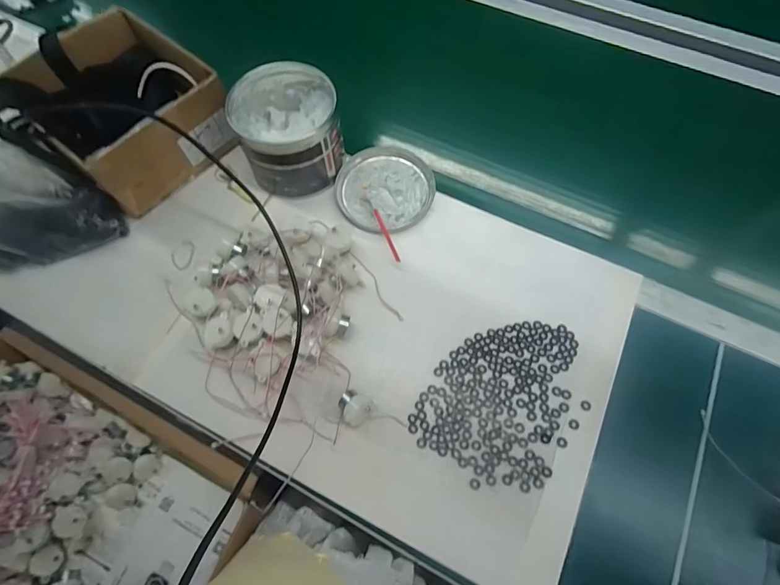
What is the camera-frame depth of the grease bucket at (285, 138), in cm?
51.6
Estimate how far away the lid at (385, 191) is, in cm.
54.9
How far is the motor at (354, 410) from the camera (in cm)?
42.1
